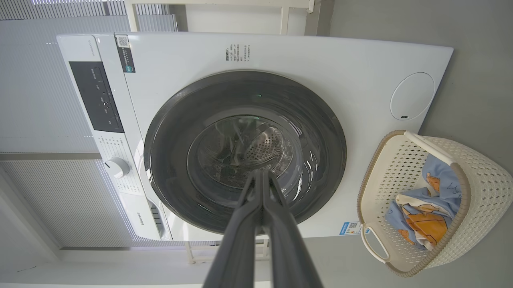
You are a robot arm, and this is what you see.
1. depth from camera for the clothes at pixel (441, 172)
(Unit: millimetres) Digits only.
393
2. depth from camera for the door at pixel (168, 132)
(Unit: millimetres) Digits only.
410
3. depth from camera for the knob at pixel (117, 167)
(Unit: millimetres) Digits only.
470
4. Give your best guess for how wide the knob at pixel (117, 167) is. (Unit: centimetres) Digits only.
5.3
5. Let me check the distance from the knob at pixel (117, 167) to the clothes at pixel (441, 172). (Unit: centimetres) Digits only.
70.8
